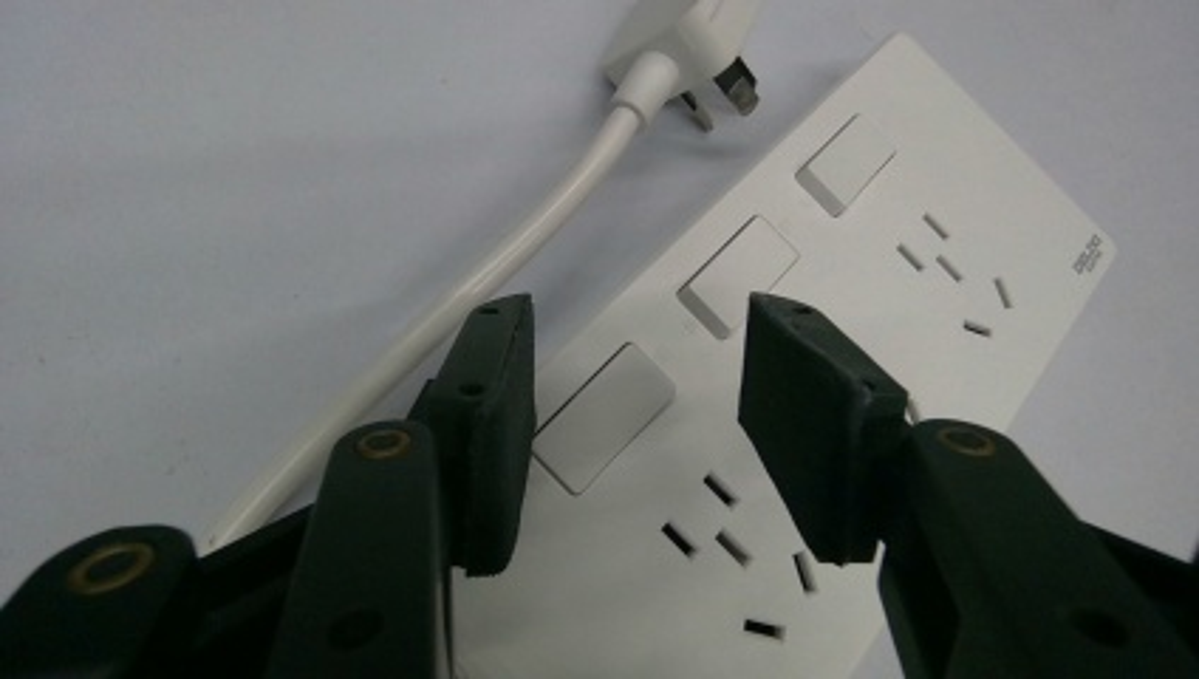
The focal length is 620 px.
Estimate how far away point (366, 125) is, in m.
0.149
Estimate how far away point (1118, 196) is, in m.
0.204
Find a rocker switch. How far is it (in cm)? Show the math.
Position in the image: (603, 417)
Opposite edges: (548, 472), (654, 366)
Size in pixels = sqrt((654 - 548)**2 + (472 - 366)**2) = 150 px
Real size ~ 2.9 cm
Distance from the camera = focal length * real size / size in pixels = 620 * 2.9 / 150 = 12.0 cm
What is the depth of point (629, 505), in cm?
11.6
